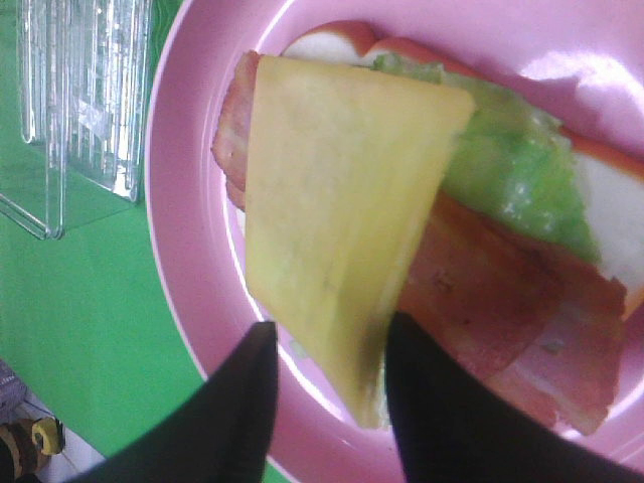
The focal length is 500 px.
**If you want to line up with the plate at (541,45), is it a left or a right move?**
right

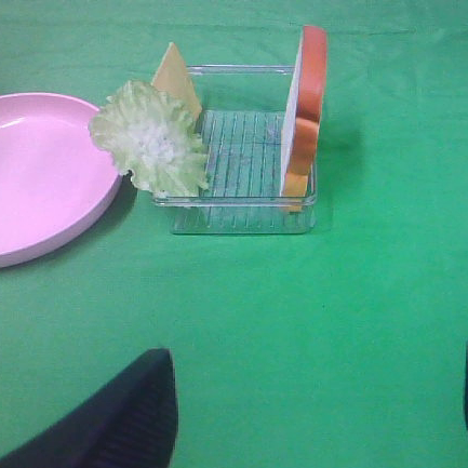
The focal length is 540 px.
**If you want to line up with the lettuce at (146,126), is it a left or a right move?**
left

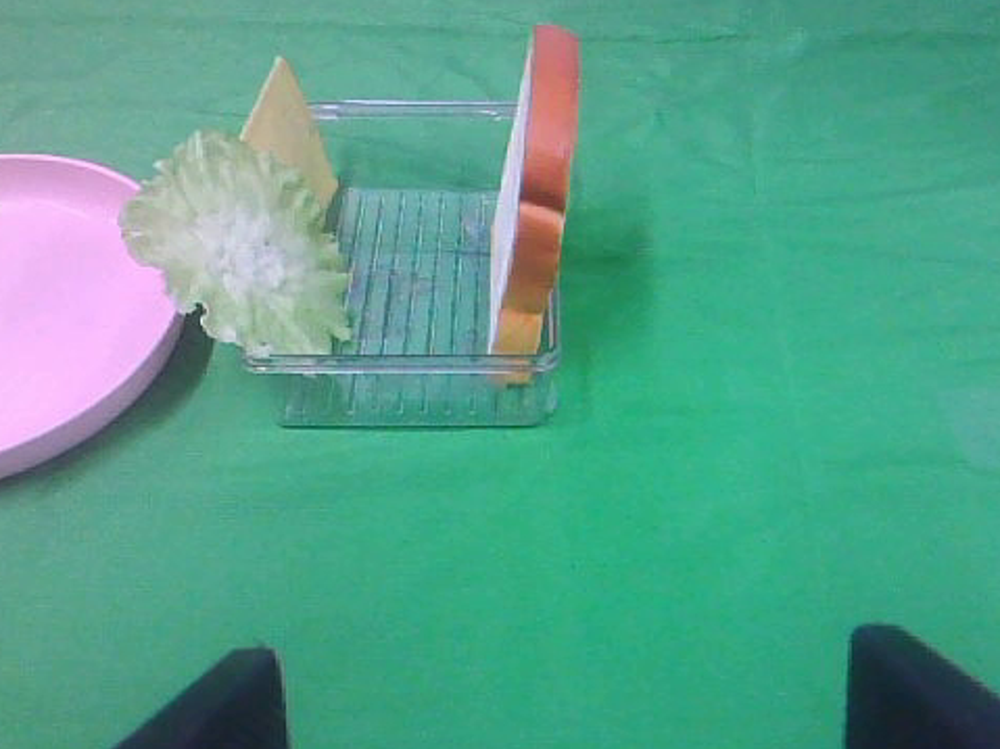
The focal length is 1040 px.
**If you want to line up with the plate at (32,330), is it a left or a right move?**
left

